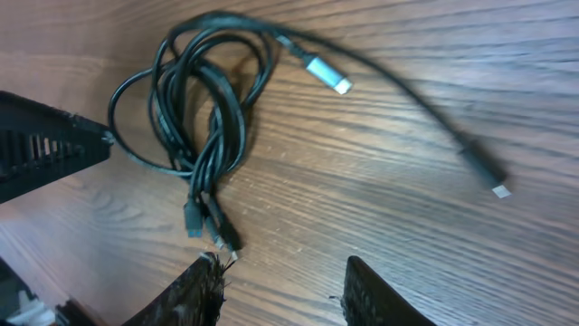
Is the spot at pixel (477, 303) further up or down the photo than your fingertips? down
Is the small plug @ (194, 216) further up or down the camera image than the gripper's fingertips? up
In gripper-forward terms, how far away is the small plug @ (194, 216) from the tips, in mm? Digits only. 126
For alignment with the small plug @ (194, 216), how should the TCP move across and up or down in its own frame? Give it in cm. left by 7.6 / down by 6.9
